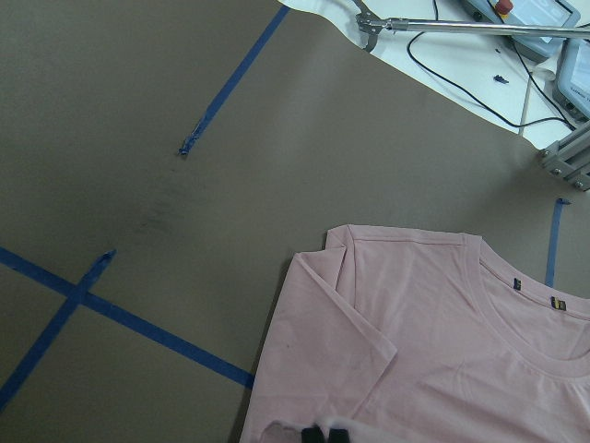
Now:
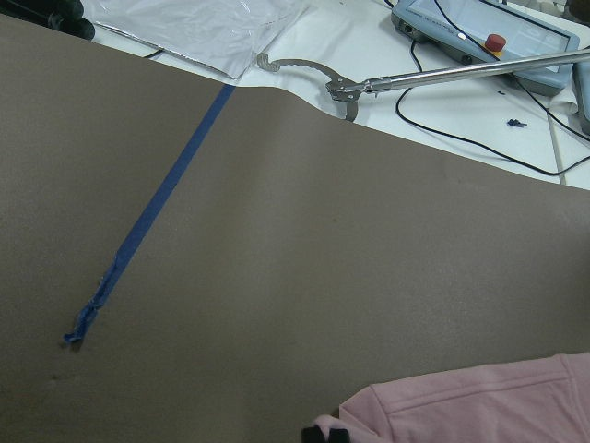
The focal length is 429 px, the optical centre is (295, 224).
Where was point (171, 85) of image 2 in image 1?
out of view
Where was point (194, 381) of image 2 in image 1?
[247, 190]
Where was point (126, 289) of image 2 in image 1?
[211, 132]
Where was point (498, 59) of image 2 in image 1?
[502, 21]
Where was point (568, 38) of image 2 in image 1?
[570, 13]
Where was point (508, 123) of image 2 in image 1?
[494, 77]
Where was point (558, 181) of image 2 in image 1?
[516, 131]
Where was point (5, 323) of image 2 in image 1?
[142, 136]
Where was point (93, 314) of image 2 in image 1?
[192, 142]
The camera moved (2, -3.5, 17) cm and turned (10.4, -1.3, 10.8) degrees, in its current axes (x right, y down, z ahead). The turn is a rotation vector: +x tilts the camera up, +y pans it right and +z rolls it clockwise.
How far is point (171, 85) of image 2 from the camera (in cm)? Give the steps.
In image 1: out of view, so can't triangulate
Depth by eye ~ 37.1 cm
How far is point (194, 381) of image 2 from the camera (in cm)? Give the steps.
In image 1: (247, 190)
Lens distortion: small
Corrected for the turn = (247, 190) rotated by (-10.4, 1.3, -10.8) degrees = (258, 276)
Parallax in y = 276 - 381 = -105 px
Pixels from centre = 276 - 224 = 52 px
Depth = (focal length * move down - pixels from centre * move ahead) / parallax = (429 * (-3.5) - 52 * 17) / (-105) = (-1501.5 - 884) / (-105) = -2385.5 / (-105) = 22.7 cm
